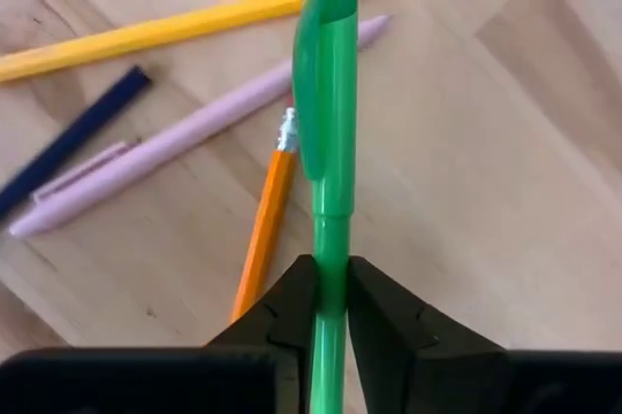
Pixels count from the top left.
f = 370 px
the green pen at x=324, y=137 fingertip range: 4 centimetres
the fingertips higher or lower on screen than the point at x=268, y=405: Higher
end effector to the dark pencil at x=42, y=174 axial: 3 centimetres
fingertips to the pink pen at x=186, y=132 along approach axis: 4 centimetres
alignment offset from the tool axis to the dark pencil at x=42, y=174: Left by 10 centimetres / up by 2 centimetres
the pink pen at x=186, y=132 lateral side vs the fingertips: Left
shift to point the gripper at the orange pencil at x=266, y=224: Left by 2 centimetres / up by 1 centimetre
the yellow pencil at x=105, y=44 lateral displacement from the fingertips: Left by 8 centimetres
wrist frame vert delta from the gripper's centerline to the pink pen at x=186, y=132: Up by 4 centimetres
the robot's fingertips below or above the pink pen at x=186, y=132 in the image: Below
